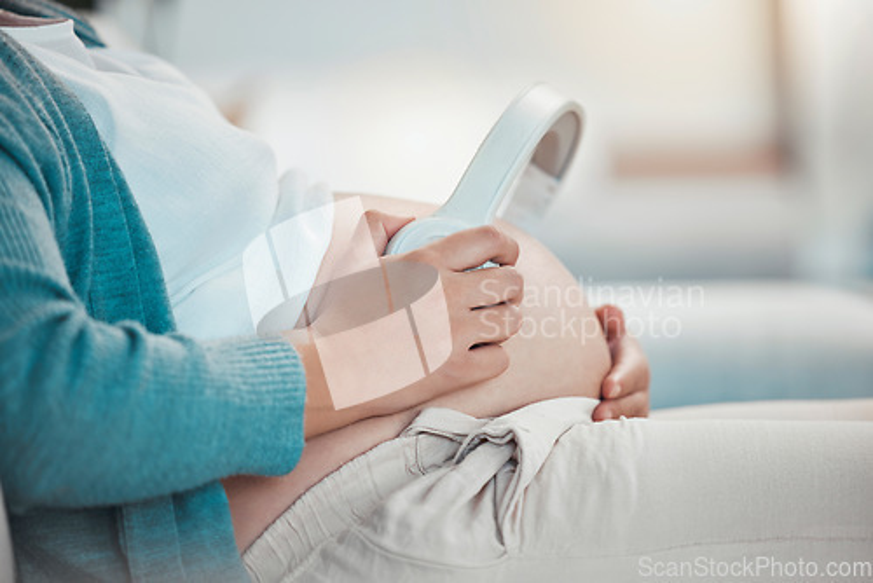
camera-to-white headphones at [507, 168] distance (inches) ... 33
